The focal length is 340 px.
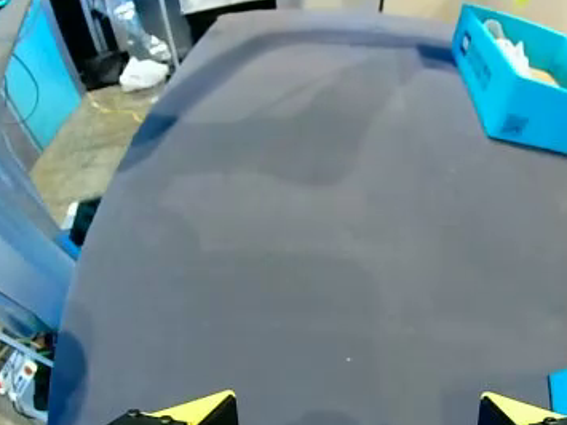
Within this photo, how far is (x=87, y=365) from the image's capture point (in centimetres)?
35.0

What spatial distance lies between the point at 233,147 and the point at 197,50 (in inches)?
17.42

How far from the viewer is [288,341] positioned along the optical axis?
13.44 inches

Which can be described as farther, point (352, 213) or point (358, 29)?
point (358, 29)

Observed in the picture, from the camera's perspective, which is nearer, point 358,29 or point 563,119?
point 563,119

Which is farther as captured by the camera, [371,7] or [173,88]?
[371,7]

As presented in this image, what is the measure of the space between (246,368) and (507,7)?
7.446 feet

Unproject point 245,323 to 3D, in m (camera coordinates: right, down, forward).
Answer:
(-0.046, 0.121, 0.359)

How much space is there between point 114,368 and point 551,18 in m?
2.57

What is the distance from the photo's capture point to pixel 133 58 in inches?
84.26

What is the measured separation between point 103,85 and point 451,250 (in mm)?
2929

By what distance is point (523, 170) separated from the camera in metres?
0.45

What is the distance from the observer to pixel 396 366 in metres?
0.31

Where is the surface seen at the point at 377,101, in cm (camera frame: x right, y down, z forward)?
(16.0, -20.7, 57.4)

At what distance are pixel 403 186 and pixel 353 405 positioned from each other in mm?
298

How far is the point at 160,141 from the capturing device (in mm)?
572

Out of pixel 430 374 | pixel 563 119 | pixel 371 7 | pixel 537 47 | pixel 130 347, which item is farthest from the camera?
pixel 371 7

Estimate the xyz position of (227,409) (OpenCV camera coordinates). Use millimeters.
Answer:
(-22, 65, 100)

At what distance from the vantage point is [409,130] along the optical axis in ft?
1.71

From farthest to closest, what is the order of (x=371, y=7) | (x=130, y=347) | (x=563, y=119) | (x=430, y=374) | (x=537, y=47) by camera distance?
1. (x=371, y=7)
2. (x=537, y=47)
3. (x=563, y=119)
4. (x=130, y=347)
5. (x=430, y=374)

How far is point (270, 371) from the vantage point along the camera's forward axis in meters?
0.32

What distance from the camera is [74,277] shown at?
0.43m

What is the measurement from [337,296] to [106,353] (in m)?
0.30
